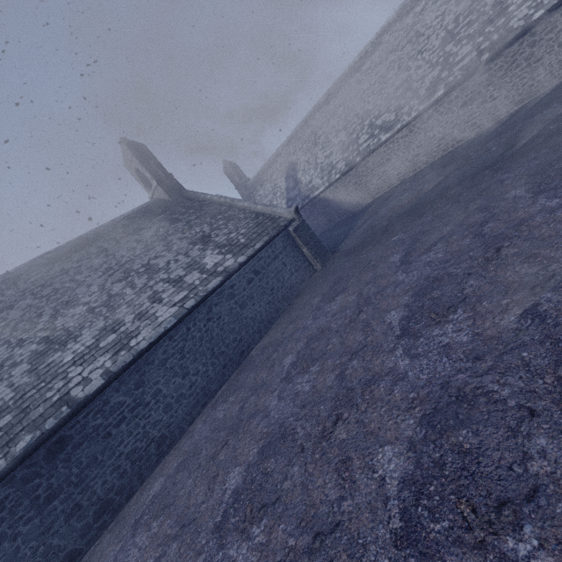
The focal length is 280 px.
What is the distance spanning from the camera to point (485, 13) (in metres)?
14.0

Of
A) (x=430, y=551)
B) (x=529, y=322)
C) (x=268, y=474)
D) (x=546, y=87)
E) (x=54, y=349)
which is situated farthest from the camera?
(x=546, y=87)

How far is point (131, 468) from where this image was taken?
793cm

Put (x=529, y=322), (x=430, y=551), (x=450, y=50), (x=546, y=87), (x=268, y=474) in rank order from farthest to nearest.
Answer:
(x=450, y=50) > (x=546, y=87) > (x=268, y=474) > (x=529, y=322) > (x=430, y=551)

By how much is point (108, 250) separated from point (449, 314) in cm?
1406

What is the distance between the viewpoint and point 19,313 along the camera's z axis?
412 inches

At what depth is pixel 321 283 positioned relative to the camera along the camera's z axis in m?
12.3

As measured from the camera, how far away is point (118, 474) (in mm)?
7734

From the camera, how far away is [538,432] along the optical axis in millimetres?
2848

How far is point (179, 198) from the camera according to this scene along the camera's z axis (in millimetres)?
17344

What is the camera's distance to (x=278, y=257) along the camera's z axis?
1339cm

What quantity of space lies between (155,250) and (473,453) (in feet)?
43.1

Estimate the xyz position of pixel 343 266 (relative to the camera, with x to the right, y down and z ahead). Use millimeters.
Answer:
(2700, -623, 12086)

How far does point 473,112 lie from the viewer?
15.1 metres

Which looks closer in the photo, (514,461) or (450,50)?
(514,461)

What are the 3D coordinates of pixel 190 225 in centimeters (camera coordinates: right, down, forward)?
(-474, -291, 1466)

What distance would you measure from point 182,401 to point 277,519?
603cm

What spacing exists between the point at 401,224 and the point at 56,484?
13579 mm

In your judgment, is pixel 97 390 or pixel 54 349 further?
pixel 54 349

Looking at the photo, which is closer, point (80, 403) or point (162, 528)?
point (162, 528)

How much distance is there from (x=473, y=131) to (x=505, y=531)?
62.0ft

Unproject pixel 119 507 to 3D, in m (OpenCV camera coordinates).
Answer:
(-4.32, 6.09, 7.54)

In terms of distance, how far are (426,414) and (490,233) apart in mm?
4832
